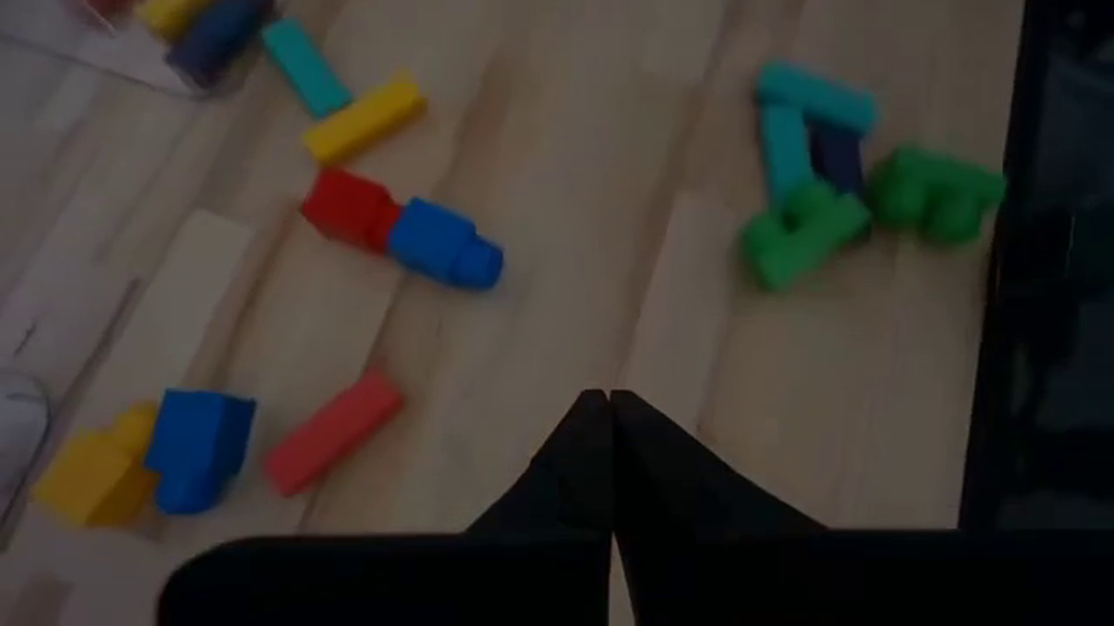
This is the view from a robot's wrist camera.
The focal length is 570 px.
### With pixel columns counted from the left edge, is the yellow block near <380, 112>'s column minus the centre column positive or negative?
negative

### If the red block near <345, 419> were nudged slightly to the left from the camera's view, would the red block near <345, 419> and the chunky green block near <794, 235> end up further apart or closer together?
further apart

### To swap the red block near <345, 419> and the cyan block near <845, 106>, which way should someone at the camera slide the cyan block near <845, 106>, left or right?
left

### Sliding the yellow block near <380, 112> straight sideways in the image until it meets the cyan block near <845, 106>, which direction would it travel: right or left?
right

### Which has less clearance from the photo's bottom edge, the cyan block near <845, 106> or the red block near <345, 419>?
the red block

